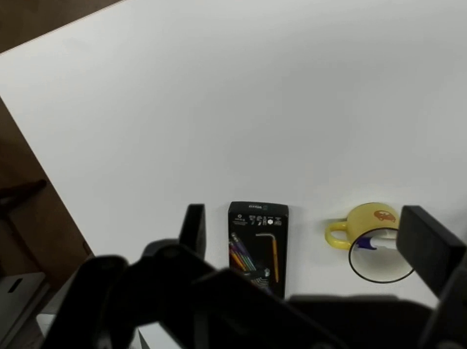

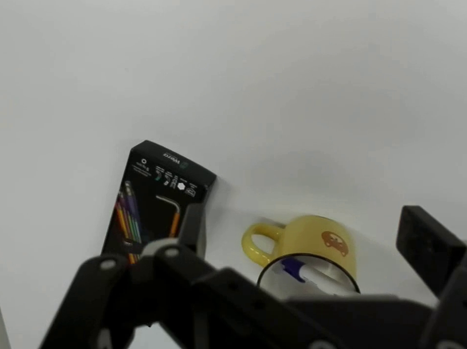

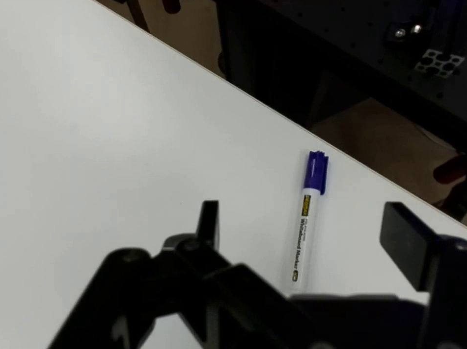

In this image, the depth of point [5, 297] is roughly 12.6 in.
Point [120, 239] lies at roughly 13.0 in from the camera.
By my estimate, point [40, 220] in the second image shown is 20.5 in from the camera.
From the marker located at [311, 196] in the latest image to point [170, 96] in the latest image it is 6.9 in.
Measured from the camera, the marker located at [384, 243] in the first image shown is 20.5 in away.
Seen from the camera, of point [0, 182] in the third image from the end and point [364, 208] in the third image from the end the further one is point [0, 182] in the third image from the end.
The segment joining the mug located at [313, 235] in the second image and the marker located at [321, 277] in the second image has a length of 1.6 in.
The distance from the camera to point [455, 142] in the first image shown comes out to 20.1 in.
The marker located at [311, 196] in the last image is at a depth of 13.0 in.
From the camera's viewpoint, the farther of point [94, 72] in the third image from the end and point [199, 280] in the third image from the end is point [94, 72] in the third image from the end.
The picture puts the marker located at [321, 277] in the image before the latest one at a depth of 13.6 in.
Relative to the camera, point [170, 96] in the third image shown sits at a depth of 14.6 in.
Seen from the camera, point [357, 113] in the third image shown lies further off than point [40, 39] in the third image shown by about 30.5 in.
